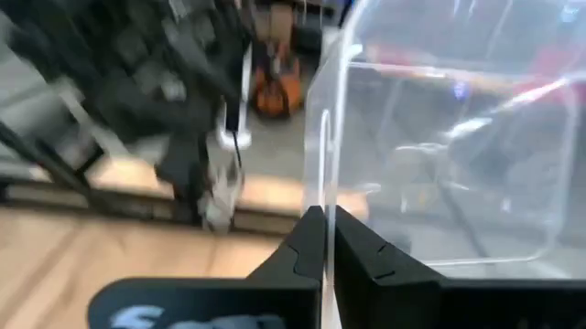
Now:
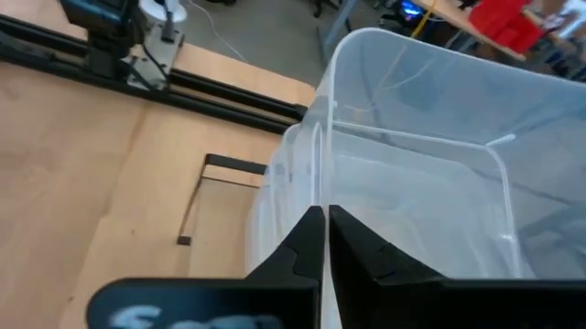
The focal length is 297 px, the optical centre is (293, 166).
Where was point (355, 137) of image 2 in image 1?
hidden
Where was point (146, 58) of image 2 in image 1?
[215, 201]
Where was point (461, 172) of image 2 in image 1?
hidden
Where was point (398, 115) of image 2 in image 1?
hidden
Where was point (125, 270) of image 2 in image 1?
out of view
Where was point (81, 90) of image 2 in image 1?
[170, 233]
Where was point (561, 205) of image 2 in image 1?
out of view
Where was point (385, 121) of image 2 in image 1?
hidden
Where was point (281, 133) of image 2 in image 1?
hidden
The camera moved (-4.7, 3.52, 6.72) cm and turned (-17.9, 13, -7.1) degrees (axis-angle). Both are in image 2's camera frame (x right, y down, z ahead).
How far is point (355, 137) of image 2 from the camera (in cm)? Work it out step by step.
Same point in image 1: hidden, so can't triangulate
Estimated depth ≈ 23.4 cm
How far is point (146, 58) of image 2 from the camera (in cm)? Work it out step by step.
Same point in image 1: (215, 201)
Lens distortion: small
Without the rotation = (215, 201) rotated by (17.9, -13, 7.1) degrees = (136, 90)
Disparity in y = 90 - 58 = 32 px
Pixels from centre = 90 - 166 = -76 px
Depth = (focal length × move down - pixels from centre × move ahead) / disparity = (297 × 3.52 - (-76) × 6.72) / 32 = (1045.44 - (-510.72)) / 32 = 1556.16 / 32 = 48.6 cm
